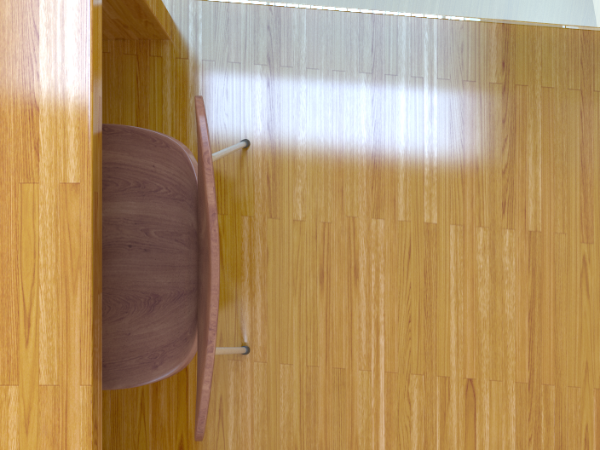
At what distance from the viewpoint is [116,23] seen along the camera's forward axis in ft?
4.49

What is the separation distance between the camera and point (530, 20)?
1469 millimetres

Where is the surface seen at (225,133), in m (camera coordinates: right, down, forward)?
(-0.15, -0.18, 1.50)

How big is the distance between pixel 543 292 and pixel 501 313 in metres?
0.09

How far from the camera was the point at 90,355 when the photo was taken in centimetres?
90

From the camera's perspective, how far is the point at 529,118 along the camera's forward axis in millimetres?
1510

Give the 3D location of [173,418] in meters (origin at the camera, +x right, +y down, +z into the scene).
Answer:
(-0.25, 0.38, 1.50)

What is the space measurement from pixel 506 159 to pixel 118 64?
80 centimetres

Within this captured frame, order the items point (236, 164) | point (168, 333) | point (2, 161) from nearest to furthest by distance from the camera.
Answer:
1. point (2, 161)
2. point (168, 333)
3. point (236, 164)

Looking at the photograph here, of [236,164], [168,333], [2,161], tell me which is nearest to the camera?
[2,161]

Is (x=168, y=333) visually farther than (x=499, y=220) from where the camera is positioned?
No

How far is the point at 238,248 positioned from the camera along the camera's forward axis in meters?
1.50

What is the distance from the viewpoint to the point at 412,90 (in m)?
1.51

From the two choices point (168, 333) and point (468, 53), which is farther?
point (468, 53)

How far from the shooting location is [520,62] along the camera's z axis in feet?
4.95

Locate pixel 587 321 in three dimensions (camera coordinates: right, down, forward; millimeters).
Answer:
(572, 192, 1515)

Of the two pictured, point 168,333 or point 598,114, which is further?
point 598,114

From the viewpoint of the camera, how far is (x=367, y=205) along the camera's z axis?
59.3 inches

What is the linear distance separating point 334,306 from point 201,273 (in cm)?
55

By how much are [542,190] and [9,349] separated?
1.05 meters

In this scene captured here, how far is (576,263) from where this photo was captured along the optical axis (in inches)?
59.6

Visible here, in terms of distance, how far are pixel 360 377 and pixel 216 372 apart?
29cm

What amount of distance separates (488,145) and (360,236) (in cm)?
31
